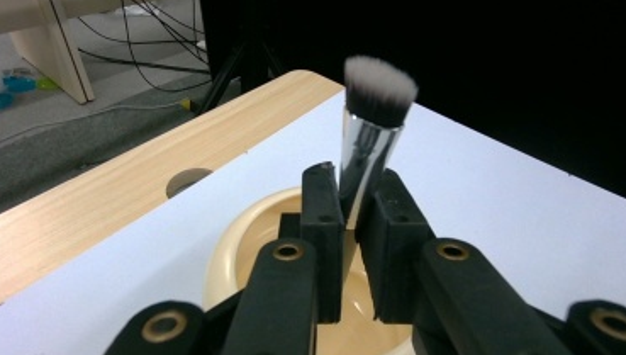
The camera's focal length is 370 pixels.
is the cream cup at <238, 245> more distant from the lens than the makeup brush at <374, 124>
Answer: yes
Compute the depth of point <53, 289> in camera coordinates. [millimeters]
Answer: Looks like 229 millimeters.
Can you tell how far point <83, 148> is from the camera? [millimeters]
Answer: I'd say 1259 millimeters.
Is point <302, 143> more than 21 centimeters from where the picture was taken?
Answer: yes
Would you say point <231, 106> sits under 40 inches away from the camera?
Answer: yes
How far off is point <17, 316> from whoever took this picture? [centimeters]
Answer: I'd estimate 21.6 centimeters.
